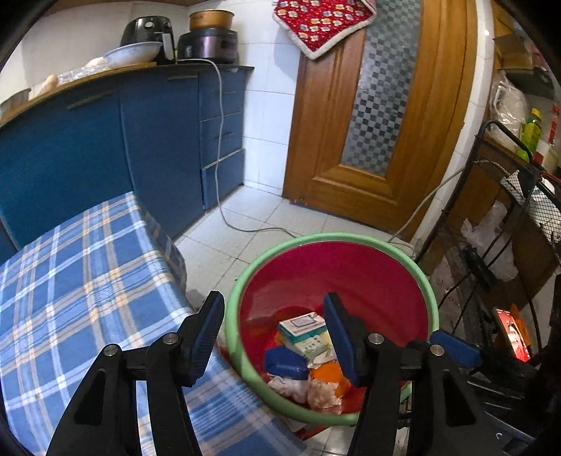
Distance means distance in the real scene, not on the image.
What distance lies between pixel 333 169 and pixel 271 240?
1.641ft

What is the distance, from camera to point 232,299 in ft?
0.71

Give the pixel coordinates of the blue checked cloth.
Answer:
(77, 281)

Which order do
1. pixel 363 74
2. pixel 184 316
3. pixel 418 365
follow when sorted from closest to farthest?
pixel 418 365 → pixel 184 316 → pixel 363 74

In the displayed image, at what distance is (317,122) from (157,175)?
2.550 ft

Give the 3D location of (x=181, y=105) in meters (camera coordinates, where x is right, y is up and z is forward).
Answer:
(-0.368, 0.525, 0.671)

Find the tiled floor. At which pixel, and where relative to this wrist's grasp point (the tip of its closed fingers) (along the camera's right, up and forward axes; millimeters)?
(259, 218), offset (-87, 156, 1065)

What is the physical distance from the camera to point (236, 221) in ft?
3.78

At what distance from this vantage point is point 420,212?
3.396ft

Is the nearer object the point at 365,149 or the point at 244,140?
the point at 365,149

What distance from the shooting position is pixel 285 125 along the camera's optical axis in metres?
1.08

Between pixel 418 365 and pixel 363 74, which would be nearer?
pixel 418 365

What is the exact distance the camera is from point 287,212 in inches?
49.66

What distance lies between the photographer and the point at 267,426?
11.0 centimetres

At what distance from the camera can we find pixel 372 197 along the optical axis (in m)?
1.09

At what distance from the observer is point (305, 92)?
2.840 ft

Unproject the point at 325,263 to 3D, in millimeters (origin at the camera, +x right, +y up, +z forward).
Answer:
(76, -36, 324)

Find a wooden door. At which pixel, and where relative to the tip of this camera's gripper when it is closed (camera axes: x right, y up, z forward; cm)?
(379, 140), offset (51.7, 52.9, 78.0)

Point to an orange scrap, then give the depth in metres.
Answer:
(328,375), 0.311 metres

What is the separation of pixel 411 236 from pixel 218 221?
3.799ft

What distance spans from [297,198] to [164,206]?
0.76 m
